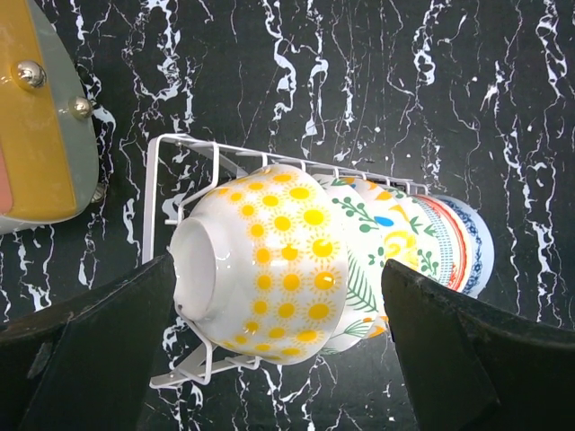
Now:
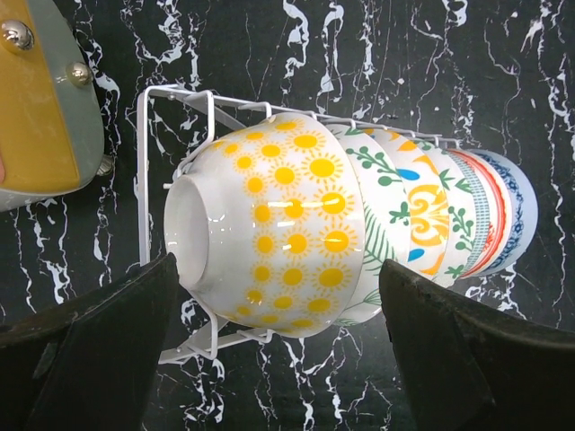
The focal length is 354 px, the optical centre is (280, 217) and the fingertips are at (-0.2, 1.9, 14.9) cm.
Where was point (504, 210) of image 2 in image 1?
[465, 252]
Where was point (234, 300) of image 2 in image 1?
[232, 330]
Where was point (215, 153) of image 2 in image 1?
[220, 199]
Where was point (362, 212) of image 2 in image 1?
[346, 256]
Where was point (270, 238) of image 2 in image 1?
[269, 277]
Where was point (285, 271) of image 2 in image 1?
[280, 305]
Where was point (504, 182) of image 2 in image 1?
[465, 227]
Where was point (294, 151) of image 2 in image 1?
[290, 201]
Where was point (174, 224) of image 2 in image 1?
[180, 259]
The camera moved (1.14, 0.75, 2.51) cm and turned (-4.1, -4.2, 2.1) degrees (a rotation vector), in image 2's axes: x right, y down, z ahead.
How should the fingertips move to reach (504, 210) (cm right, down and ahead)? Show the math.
Match in image 1: (465, 252)
Lens distortion: small
With the camera's turn undone = (465, 252) rotated by (4.1, 4.2, -2.1) degrees = (499, 220)
Disparity in y = 220 - 210 = 10 px
Pixels from centre = 220 - 217 = 3 px
Depth = (focal length × move down - pixels from centre × move ahead) / disparity = (354 × 0.75 - 3 × 2.51) / 10 = (265.5 - 7.53) / 10 = 257.97 / 10 = 25.8 cm
Right of the camera ≈ 16.5 cm
Down from the camera ≈ -0.5 cm
Offset = (right, down, depth) - fingertips = (16.5, -0.5, 25.8) - (-0.2, 1.9, 14.9) = (16.7, -2.4, 10.9) cm
Between the fingers? no
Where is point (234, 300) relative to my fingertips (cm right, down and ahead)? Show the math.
Match in image 1: (232, 330)
Lens distortion: small
With the camera's turn undone = (232, 330) rotated by (4.1, 4.2, -2.1) degrees = (263, 303)
Disparity in x = 263 - 234 = 29 px
Pixels from centre = 263 - 280 = -17 px
Depth = (focal length × move right - pixels from centre × move ahead) / disparity = (354 × 1.14 - (-17) × 2.51) / 29 = (403.56 - (-42.67)) / 29 = 446.23 / 29 = 15.4 cm
Right of the camera = (x - centre x) × depth / focal length = (234 - 280) × 15.4 / 354 = -2.0 cm
Down from the camera = (y - centre y) × depth / focal length = (300 - 217) × 15.4 / 354 = 3.6 cm
Offset = (right, down, depth) - fingertips = (-2.0, 3.6, 15.4) - (-0.2, 1.9, 14.9) = (-1.8, 1.7, 0.5) cm
Between the fingers? maybe
